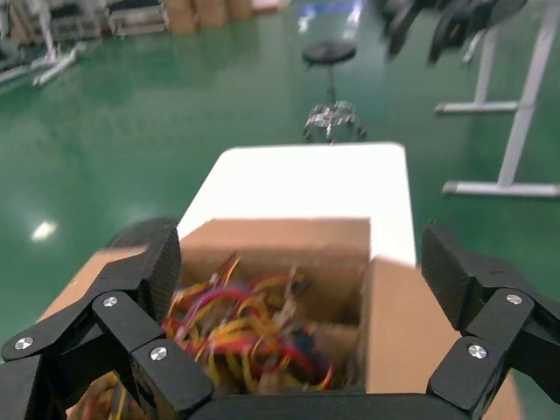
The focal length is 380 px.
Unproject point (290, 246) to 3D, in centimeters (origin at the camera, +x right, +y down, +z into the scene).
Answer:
(1.2, 4.3, 45.0)

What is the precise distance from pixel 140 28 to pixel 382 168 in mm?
4597

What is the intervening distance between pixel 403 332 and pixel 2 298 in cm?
191.1

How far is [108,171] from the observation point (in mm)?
2368

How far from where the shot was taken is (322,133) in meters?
2.48

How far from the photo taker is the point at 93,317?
106 millimetres

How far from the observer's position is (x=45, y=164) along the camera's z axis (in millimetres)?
2517

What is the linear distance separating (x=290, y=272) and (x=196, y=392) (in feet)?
1.21

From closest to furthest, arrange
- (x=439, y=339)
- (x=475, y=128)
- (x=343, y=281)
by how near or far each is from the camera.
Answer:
(x=439, y=339)
(x=343, y=281)
(x=475, y=128)

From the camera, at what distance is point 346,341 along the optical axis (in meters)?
0.35

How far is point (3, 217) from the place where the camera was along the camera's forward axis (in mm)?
2102

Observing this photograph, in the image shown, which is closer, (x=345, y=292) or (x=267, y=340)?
(x=267, y=340)

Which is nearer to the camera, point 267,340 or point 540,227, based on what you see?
point 267,340

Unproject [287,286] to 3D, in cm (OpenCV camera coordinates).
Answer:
(0.8, 8.6, 42.5)

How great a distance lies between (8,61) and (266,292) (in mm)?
5008

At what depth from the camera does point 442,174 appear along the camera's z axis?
6.225ft

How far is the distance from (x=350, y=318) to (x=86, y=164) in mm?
2454

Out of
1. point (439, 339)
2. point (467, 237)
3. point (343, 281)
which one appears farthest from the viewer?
point (467, 237)

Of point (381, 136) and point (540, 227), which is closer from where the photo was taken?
point (540, 227)

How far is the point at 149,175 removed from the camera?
2.31m

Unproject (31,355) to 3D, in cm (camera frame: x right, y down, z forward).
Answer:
(-5.9, 3.5, 8.8)

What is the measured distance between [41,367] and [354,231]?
0.41 meters

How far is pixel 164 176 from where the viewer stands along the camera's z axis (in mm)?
2279
